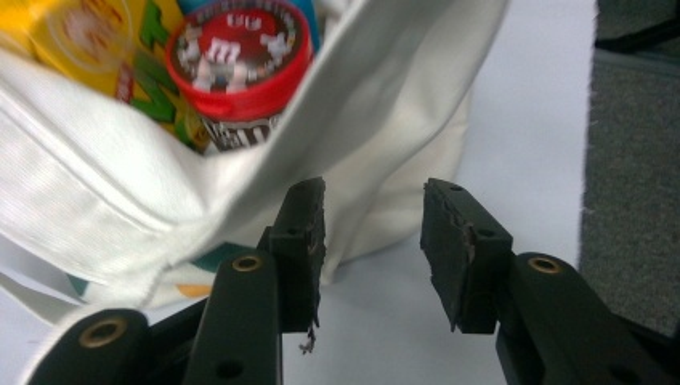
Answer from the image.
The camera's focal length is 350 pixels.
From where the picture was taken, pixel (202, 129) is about 20.5 centimeters away.
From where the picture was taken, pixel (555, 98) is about 21.8 centimeters away.
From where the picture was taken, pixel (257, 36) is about 15.0 centimeters away.
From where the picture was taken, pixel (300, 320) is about 8.0 centimeters away.
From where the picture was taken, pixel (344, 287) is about 17.6 centimeters away.
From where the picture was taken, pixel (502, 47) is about 24.4 centimeters away.
